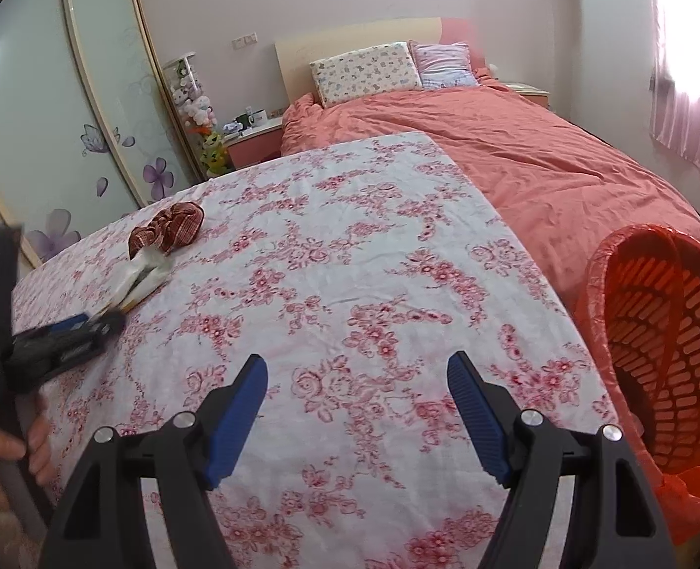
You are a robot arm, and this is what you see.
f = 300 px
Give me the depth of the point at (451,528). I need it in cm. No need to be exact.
9 cm
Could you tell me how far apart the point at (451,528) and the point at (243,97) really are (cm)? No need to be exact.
243 cm
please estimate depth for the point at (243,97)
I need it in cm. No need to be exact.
183 cm
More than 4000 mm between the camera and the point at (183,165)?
nope
